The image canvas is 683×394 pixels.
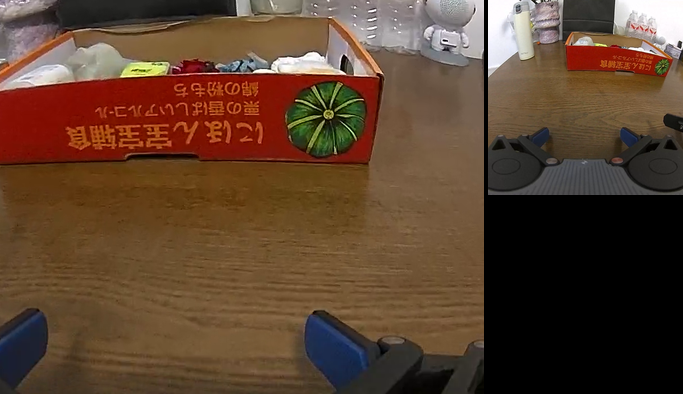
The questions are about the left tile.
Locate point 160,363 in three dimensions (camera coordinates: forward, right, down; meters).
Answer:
(0.175, -0.035, 0.073)

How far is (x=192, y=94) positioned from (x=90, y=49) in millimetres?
214

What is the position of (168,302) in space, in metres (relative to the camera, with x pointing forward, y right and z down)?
(0.206, -0.036, 0.053)

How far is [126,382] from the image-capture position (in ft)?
0.54

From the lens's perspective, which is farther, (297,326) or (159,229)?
(159,229)

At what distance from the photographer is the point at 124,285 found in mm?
215

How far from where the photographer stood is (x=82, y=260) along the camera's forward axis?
23.1cm

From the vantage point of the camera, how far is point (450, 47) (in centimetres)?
58.7

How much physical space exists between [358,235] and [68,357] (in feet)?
0.57

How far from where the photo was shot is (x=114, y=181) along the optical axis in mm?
305

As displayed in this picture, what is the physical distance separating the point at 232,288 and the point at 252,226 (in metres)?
0.05

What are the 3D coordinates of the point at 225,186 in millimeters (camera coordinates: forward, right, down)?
(293, -12, -7)

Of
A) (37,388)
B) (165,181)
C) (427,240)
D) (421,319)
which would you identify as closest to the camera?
(37,388)

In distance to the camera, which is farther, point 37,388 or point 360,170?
point 360,170

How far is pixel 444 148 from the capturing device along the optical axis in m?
0.34

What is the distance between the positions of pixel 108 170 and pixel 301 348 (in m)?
0.21

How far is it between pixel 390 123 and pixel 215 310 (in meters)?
0.27

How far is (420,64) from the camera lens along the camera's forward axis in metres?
0.57

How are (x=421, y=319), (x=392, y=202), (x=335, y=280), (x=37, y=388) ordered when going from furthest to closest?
(x=392, y=202), (x=335, y=280), (x=421, y=319), (x=37, y=388)

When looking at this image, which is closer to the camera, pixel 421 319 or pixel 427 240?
pixel 421 319

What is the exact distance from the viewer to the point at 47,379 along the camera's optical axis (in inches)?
6.42

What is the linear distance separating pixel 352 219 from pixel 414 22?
484 mm

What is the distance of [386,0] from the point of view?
1.866ft
